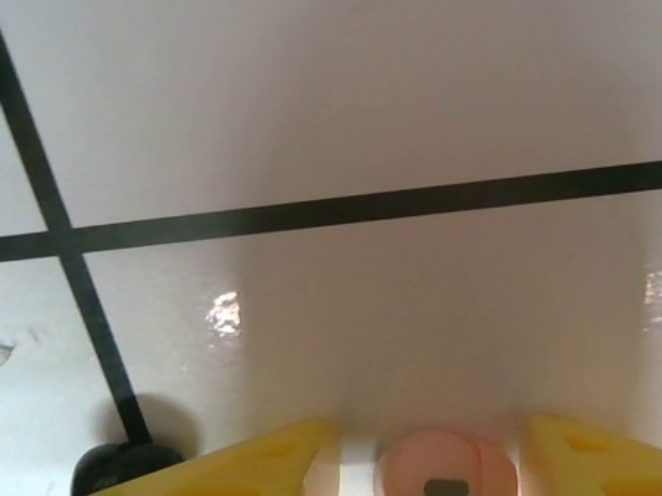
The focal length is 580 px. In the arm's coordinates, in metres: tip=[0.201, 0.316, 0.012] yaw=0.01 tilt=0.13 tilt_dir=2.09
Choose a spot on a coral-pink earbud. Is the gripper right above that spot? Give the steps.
Coral-pink earbud: pixel (443, 483)
Where the gripper would land: (428, 445)
Offset right in the picture ≈ 0.002 m
Offset up in the picture ≈ 0.001 m
Picture right, in the arm's axes = (cos(yaw), sin(yaw)) = (cos(0.01), sin(0.01)) = (1.000, 0.010)
Picture up, in the arm's axes = (-sin(yaw), cos(yaw)) = (-0.010, 1.000)
Move = offset right × picture right + offset up × picture up = 0.002 × (1.000, 0.010) + 0.001 × (-0.010, 1.000) = (0.002, 0.001) m
New position = tip + move = (0.201, 0.316) + (0.002, 0.001) = (0.203, 0.317) m
Length of the move = √(0.002² + 0.001²) = 0.002 m
Lined up (within 0.02 m)? 0.002 < 0.02, so yes
